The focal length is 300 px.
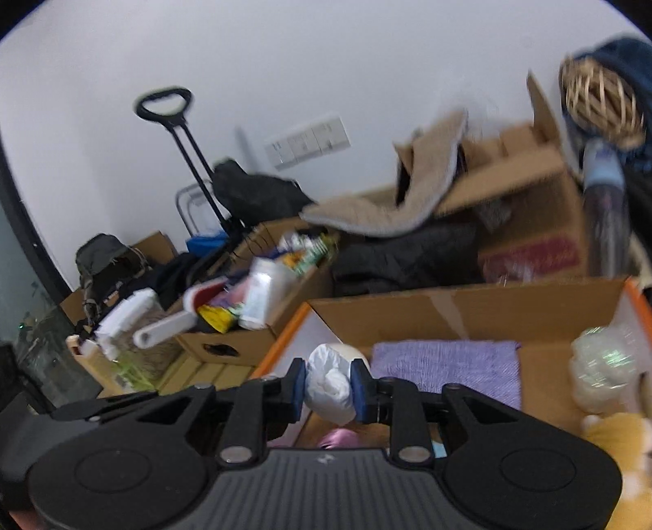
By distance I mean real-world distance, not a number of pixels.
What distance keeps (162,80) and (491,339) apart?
1211mm

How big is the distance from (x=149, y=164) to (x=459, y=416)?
1.355 metres

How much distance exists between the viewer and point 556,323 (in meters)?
0.214

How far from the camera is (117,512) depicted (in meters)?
0.032

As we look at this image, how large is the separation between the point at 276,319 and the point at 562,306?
0.288 meters

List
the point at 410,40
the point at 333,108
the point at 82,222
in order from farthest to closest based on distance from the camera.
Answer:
1. the point at 82,222
2. the point at 333,108
3. the point at 410,40

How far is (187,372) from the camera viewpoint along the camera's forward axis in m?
0.444

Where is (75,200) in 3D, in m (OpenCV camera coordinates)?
(-1.467, -0.552, 1.245)

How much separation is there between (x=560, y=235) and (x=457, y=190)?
15.5cm

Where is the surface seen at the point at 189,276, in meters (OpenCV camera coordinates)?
(-0.302, -0.041, 0.613)

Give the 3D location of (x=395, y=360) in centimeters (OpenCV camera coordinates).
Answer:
(5.8, 5.6, 25.2)

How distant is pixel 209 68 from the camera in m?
0.701

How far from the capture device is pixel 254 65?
66.4cm

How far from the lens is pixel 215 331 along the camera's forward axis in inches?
15.22

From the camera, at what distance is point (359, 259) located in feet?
1.195

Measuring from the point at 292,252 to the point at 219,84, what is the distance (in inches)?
26.71

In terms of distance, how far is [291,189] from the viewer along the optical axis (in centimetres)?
70.7

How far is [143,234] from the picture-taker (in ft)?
4.280

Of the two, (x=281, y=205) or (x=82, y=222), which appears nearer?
(x=281, y=205)

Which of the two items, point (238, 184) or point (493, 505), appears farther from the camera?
point (238, 184)

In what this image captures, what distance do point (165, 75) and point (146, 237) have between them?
77.6 centimetres

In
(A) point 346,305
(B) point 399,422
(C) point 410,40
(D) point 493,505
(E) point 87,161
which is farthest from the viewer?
(E) point 87,161
